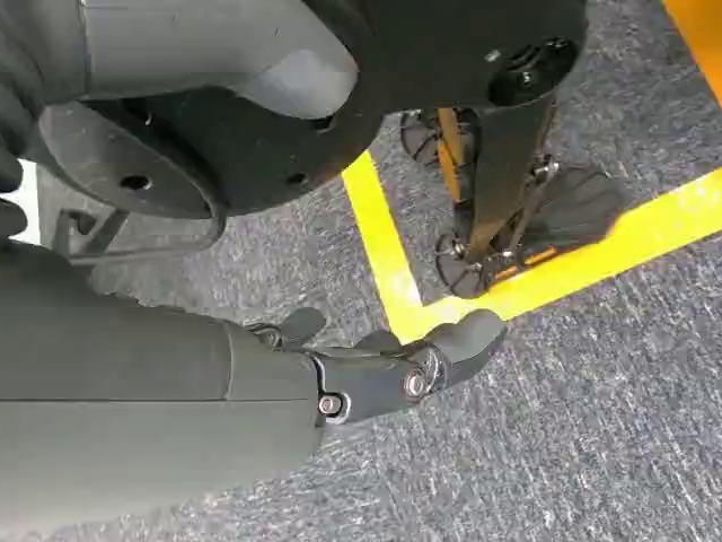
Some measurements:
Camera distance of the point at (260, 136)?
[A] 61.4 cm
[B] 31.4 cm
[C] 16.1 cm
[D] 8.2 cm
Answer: C
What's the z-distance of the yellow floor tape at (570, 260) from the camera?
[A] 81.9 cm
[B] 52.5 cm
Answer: B
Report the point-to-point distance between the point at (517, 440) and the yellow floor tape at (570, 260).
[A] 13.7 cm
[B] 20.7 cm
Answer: B
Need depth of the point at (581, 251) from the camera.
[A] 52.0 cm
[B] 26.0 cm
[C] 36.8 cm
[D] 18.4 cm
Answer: A
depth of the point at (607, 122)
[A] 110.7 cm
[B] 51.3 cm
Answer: B
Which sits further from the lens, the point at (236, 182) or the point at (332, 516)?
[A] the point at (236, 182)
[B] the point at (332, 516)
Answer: B
